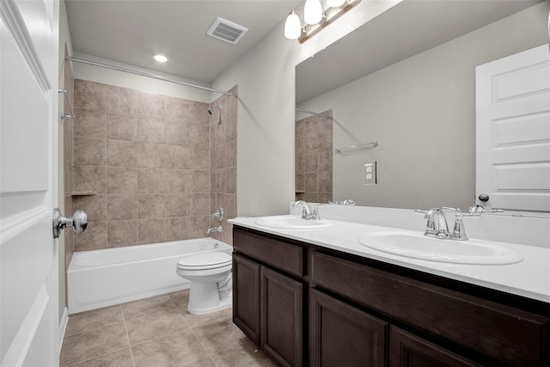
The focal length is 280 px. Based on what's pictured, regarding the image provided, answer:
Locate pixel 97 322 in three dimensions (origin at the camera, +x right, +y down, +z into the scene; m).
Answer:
(-1.39, 1.09, 2.20)

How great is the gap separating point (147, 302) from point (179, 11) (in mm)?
2522

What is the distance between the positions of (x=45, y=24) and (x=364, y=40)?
1.61 m

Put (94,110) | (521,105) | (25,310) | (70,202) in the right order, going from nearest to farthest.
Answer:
(25,310), (521,105), (70,202), (94,110)

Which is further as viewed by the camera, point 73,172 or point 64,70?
point 73,172

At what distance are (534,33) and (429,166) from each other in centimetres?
62

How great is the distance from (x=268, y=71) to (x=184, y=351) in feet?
7.48

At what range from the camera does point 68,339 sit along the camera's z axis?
195 centimetres

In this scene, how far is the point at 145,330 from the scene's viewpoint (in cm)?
208

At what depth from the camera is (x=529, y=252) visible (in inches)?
38.9

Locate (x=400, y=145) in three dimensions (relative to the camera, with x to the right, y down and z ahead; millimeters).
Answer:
(672, -203, 1505)

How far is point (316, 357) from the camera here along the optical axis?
1.26 meters

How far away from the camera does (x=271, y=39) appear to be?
98.3 inches

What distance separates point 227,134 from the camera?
10.8 ft

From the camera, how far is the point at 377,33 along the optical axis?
162 centimetres

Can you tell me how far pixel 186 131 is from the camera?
141 inches

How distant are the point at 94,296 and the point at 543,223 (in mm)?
3027

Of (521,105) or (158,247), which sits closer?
(521,105)

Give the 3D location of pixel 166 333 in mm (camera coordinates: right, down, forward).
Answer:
(-791, 1088, 2039)

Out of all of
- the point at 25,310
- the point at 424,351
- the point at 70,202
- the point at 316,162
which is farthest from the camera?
the point at 70,202

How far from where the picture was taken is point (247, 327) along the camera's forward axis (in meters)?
1.78

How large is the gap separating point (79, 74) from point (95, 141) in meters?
0.70
